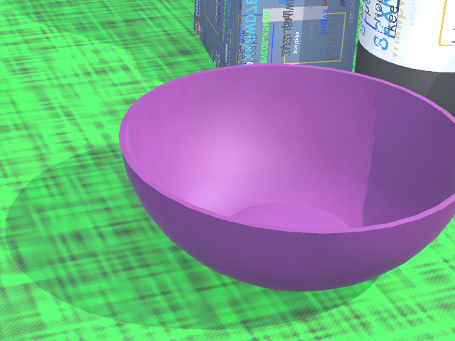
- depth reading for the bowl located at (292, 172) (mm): 588
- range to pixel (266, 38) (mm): 668
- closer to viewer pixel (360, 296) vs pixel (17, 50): pixel (360, 296)
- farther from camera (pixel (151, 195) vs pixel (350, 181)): pixel (350, 181)
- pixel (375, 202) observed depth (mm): 566
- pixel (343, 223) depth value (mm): 561
